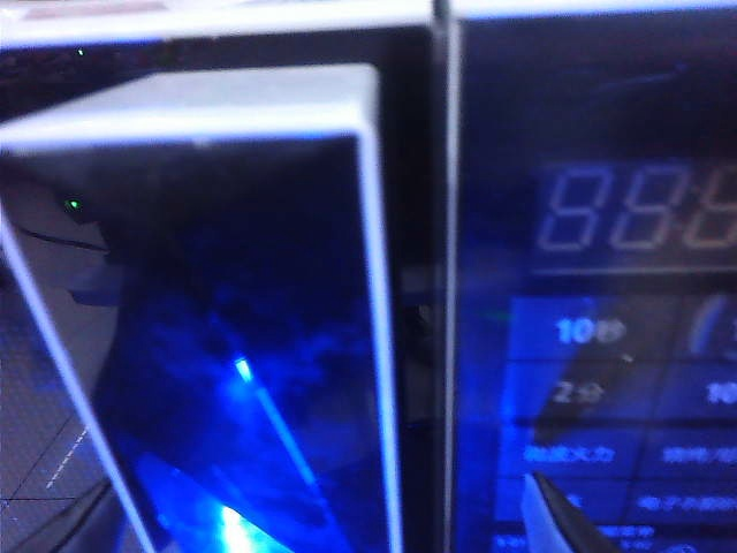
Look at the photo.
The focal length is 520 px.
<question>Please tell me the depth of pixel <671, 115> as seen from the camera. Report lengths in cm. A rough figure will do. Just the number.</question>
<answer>7</answer>
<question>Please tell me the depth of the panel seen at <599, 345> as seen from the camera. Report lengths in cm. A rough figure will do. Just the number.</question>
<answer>9</answer>
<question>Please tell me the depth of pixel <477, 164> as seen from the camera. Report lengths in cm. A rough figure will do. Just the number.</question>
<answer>7</answer>
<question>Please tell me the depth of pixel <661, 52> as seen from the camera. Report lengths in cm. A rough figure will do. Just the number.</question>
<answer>6</answer>
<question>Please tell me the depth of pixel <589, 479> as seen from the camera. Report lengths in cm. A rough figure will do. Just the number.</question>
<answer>11</answer>
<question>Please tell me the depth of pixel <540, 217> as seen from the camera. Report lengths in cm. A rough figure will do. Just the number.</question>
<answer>8</answer>
